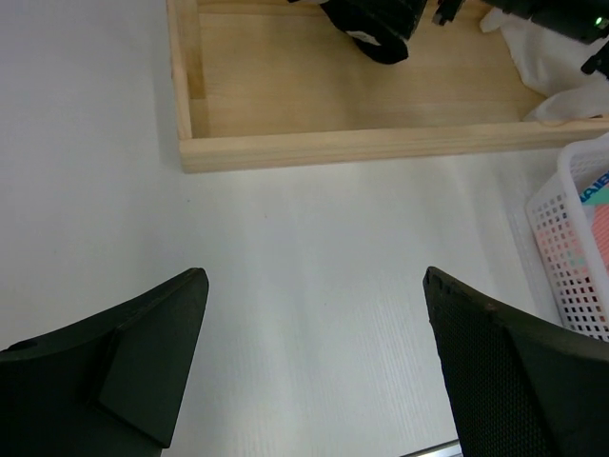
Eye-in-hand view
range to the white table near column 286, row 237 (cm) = 41.8
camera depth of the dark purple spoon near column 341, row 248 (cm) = not in frame
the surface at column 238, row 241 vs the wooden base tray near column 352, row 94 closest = surface at column 238, row 241
